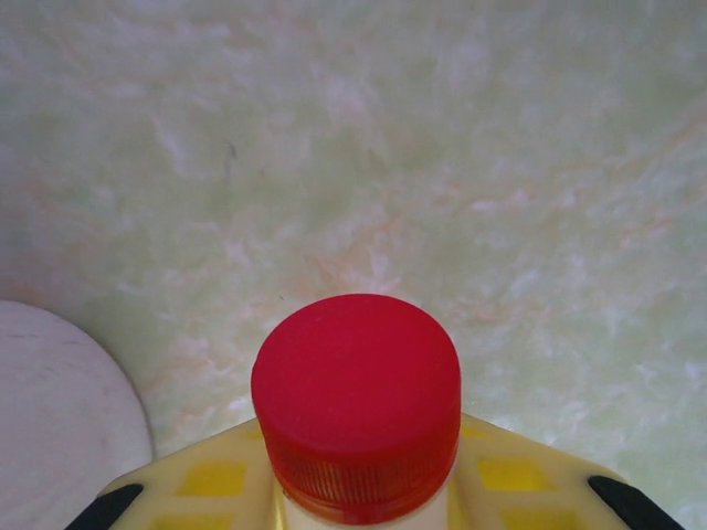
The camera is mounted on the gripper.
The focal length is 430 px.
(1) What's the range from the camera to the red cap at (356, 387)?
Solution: 5.9 cm.
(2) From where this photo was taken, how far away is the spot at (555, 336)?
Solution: 27.3 cm.
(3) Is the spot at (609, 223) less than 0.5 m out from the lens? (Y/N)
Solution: Y.
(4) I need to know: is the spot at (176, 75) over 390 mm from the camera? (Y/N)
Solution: N.
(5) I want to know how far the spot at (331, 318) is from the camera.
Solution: 7.1 cm.
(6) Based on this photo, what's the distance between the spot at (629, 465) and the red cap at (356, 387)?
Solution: 29.9 cm.
